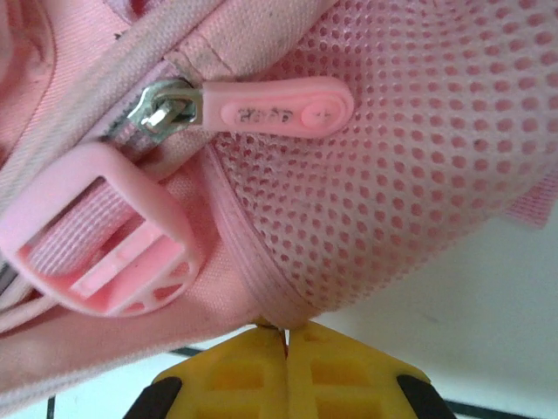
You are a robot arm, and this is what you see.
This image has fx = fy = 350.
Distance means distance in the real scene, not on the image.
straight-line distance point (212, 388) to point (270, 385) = 0.011 m
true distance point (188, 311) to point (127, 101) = 0.048 m
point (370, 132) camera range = 0.067 m
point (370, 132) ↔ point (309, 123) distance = 0.012 m
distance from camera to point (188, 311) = 0.082 m
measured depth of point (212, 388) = 0.063 m
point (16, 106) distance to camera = 0.083 m
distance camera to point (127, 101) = 0.066 m
